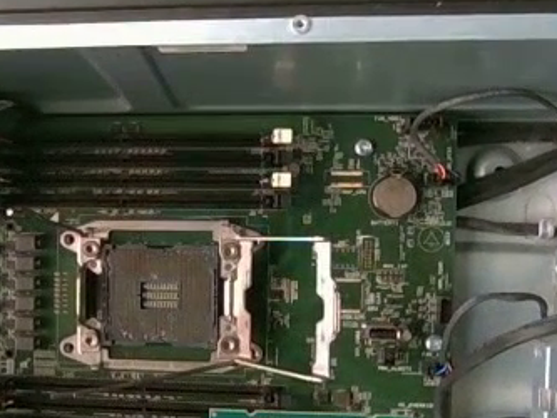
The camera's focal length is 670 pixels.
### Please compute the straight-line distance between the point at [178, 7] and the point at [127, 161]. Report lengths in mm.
153

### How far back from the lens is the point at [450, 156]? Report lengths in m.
0.333

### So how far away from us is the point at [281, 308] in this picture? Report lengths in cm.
32.8

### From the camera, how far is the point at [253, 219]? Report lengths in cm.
33.1

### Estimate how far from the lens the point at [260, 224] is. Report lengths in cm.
33.1

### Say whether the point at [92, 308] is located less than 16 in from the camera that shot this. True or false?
true

